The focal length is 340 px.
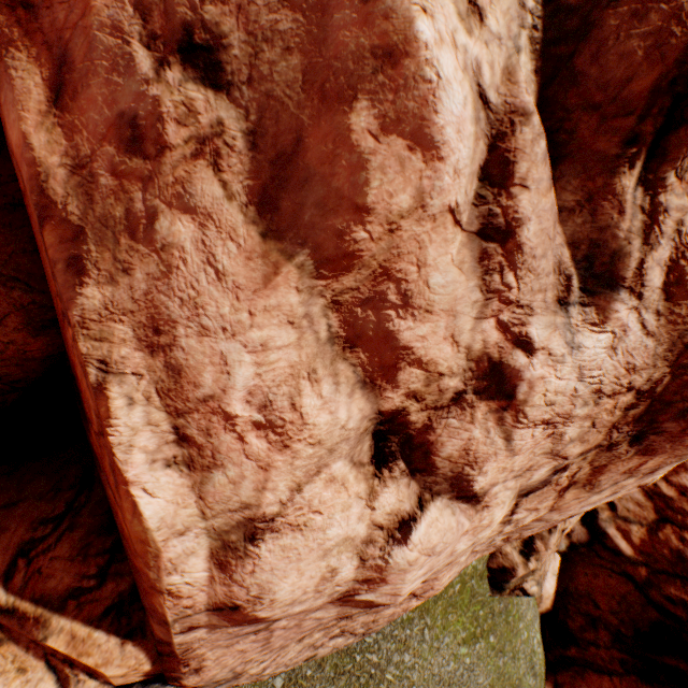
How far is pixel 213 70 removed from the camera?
154 cm

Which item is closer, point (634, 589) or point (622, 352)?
point (622, 352)

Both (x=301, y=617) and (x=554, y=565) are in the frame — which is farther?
(x=554, y=565)

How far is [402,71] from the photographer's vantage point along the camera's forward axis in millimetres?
1370

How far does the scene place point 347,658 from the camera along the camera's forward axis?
354cm

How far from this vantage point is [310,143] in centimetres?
149

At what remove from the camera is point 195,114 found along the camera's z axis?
1566 mm

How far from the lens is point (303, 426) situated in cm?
178

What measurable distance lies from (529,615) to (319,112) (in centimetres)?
656

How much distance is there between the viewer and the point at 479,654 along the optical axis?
4.23 m

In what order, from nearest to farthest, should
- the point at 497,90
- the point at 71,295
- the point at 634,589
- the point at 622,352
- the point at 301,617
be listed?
the point at 497,90 < the point at 71,295 < the point at 622,352 < the point at 301,617 < the point at 634,589

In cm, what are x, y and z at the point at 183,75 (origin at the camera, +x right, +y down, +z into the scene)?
(-73, -121, 156)

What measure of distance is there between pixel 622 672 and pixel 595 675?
37cm

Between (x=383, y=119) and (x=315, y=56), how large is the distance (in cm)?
39

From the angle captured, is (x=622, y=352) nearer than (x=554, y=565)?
Yes

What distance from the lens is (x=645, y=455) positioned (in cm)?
251

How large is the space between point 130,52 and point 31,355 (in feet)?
6.38

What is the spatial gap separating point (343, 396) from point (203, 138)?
1401 millimetres

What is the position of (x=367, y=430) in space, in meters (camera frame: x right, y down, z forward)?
(0.13, 0.49, 1.94)

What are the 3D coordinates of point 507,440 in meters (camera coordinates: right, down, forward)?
(0.98, 0.57, 2.05)

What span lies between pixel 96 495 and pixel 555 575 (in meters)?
6.39

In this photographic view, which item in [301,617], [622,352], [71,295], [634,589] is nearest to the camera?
[71,295]

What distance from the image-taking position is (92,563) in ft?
8.13
